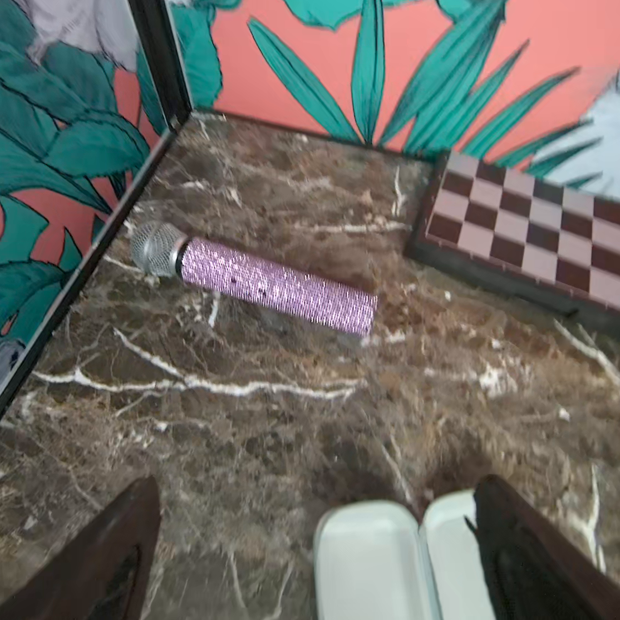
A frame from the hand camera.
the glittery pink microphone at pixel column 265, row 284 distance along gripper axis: 240 millimeters
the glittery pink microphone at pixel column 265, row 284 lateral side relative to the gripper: Left
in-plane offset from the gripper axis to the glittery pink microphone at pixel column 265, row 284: Left 40 millimeters, down 68 millimeters
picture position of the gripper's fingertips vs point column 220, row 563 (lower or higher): Higher
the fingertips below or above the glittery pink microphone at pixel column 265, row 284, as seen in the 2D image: Below
